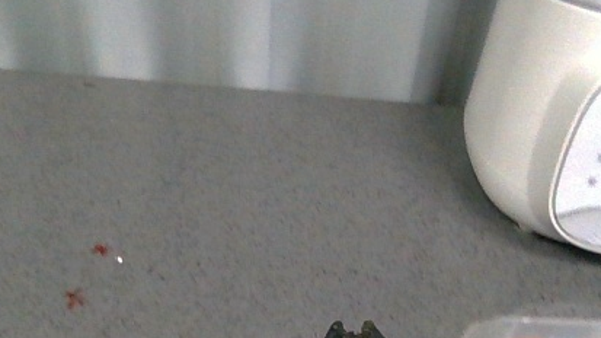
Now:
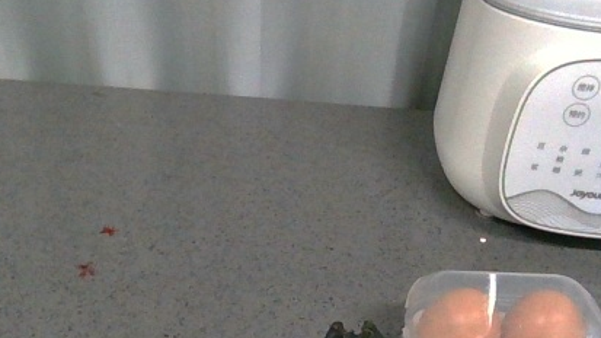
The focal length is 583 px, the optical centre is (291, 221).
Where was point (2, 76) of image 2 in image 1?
out of view
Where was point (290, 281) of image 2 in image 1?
[310, 313]
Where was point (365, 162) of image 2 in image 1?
[387, 166]
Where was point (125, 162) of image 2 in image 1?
[120, 165]
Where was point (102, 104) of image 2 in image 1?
[94, 97]
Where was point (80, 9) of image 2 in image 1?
out of view
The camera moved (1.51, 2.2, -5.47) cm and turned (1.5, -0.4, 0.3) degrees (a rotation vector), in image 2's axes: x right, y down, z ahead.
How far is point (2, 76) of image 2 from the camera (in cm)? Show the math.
In image 1: out of view, so can't triangulate
Depth: about 69.1 cm
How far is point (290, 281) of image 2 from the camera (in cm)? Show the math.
In image 1: (310, 313)
Lens distortion: small
Without the rotation = (310, 313) rotated by (-1.5, 0.4, -0.3) degrees = (315, 329)
Parallax in y = 329 - 281 = 48 px
Pixels from centre = 329 - 221 = 108 px
Depth = (focal length * move down - pixels from centre * move ahead) / parallax = (583 * 2.2 - 108 * (-5.47)) / 48 = (1282.6 - (-590.76)) / 48 = 1873.36 / 48 = 39.0 cm
